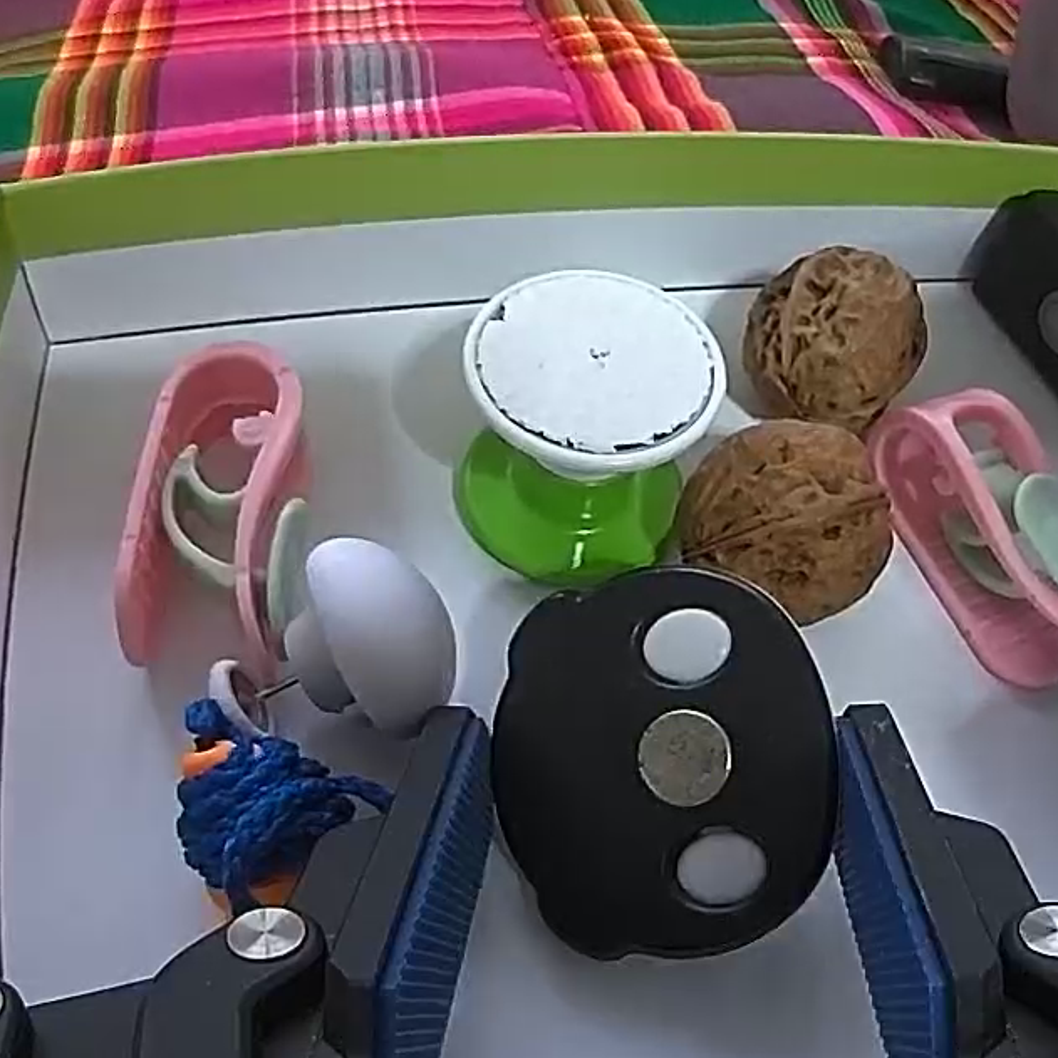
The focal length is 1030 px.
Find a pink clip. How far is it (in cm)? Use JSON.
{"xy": [923, 463], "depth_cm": 15.9}
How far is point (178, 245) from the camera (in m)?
0.150
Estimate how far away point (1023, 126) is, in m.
0.233
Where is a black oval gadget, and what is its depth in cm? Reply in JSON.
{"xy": [661, 743], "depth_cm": 11.3}
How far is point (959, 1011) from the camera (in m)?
0.071
